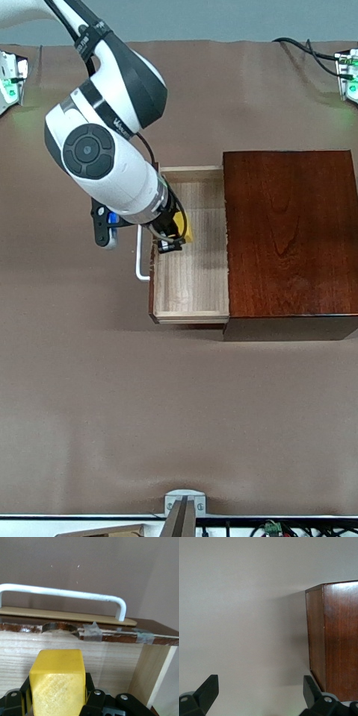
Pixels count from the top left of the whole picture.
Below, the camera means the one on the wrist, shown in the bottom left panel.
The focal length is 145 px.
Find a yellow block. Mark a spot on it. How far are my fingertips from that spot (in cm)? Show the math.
Where the fingertips would meet: at (59, 679), depth: about 16.4 cm
Yellow block: at (57, 680), depth: about 12.5 cm
Ahead = object depth - fingertip depth = 12.5 - 16.4 = -3.9 cm
Right of the fingertips: about 0.1 cm
Down from the fingertips: about -1.4 cm
Straight-line distance = sqrt(ahead^2 + right^2 + down^2) = sqrt((-3.9)^2 + 0.1^2 + (-1.4)^2) = 4.1 cm
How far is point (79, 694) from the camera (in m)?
0.126
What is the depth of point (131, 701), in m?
0.101
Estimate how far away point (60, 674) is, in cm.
12.4
